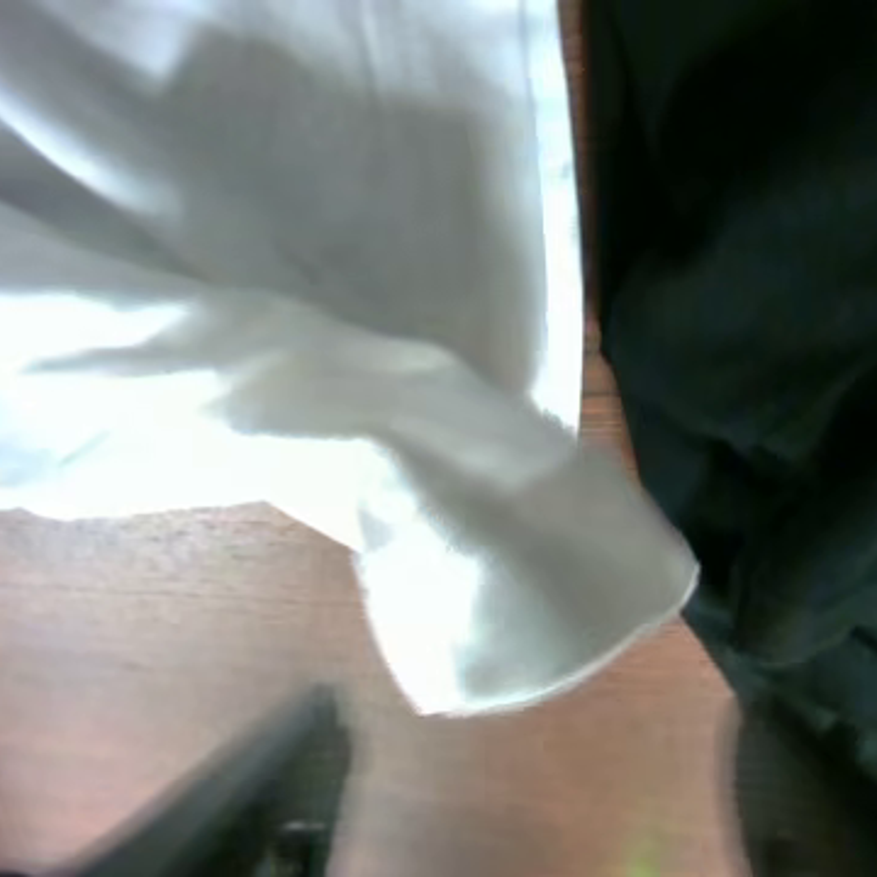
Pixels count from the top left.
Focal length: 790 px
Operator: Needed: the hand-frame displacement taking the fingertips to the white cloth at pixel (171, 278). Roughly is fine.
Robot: left by 8 cm, up by 3 cm, forward by 10 cm
